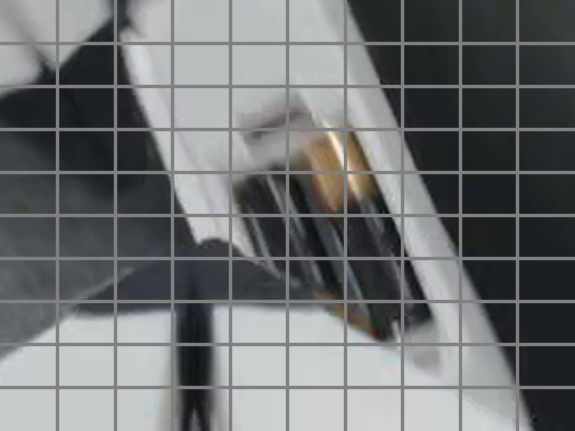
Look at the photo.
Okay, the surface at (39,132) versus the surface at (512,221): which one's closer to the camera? The surface at (512,221).
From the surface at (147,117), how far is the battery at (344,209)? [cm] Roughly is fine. Approx. 7 centimeters.
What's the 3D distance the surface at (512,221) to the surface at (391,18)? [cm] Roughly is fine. Approx. 6 centimeters.
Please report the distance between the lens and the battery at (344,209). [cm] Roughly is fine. Approx. 28 centimeters.
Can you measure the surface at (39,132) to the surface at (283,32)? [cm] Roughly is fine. Approx. 8 centimeters.
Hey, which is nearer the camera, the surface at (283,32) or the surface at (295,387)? The surface at (295,387).
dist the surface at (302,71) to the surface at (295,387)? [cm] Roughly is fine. Approx. 21 centimeters.
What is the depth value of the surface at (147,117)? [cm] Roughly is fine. Approx. 33 centimeters.
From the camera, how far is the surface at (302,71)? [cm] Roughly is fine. Approx. 29 centimeters.
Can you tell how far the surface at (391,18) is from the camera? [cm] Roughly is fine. Approx. 32 centimeters.
